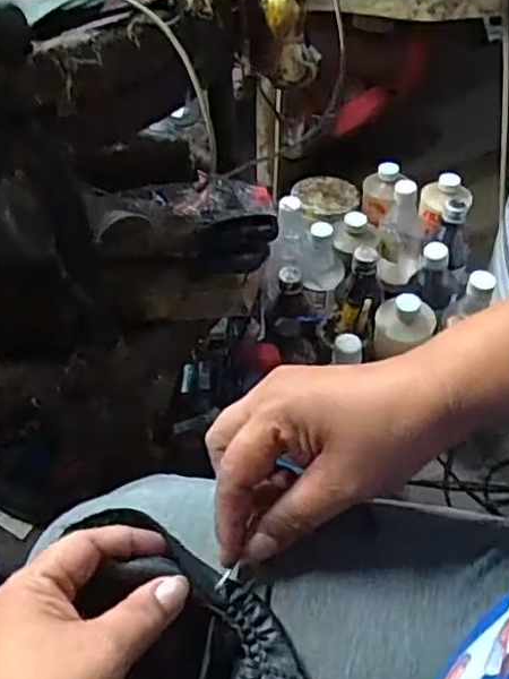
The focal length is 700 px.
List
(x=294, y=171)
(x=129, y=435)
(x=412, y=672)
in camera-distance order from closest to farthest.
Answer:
(x=412, y=672) < (x=129, y=435) < (x=294, y=171)

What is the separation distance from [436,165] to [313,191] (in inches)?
14.55

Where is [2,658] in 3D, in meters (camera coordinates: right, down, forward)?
(-0.089, 0.113, 0.256)

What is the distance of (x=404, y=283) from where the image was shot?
41.28 inches

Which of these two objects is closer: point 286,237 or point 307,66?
point 307,66

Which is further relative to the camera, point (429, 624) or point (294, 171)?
point (294, 171)

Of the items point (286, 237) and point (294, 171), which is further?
point (294, 171)

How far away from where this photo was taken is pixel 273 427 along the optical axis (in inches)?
12.17

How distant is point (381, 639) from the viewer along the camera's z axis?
309mm

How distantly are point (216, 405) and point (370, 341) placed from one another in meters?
0.20

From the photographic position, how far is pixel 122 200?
698 mm

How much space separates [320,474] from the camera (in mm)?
307

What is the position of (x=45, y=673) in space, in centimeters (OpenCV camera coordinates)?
(-7.2, 11.5, 24.7)

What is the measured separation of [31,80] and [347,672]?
37.1 cm

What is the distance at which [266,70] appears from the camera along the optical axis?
0.57 m

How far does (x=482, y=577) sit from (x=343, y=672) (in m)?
0.08

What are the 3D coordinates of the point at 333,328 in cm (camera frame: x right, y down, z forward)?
(9.8, -1.3, 86.0)

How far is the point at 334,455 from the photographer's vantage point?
0.31 m

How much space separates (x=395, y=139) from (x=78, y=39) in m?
0.91

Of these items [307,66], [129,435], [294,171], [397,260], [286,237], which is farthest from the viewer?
[294,171]

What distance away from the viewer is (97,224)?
0.68 meters

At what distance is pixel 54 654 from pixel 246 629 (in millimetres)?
92

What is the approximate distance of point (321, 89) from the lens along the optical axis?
1.05m
